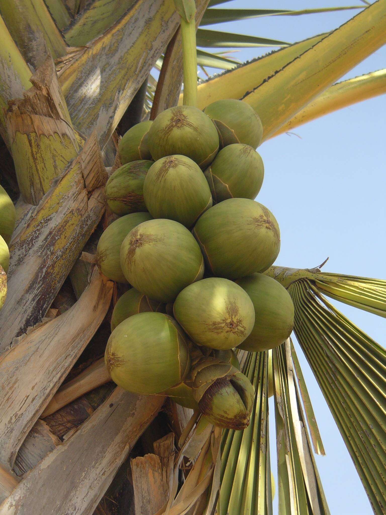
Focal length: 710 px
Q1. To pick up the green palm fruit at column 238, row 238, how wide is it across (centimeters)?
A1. 11.9 cm

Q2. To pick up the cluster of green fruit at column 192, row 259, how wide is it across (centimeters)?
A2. 26.5 cm

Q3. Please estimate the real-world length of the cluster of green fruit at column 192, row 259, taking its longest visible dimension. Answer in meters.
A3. 0.449 m

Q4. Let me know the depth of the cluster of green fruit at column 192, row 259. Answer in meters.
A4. 1.033 m

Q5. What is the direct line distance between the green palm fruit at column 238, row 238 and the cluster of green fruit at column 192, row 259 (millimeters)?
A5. 74 mm

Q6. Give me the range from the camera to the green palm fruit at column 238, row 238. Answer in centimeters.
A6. 104.3 cm

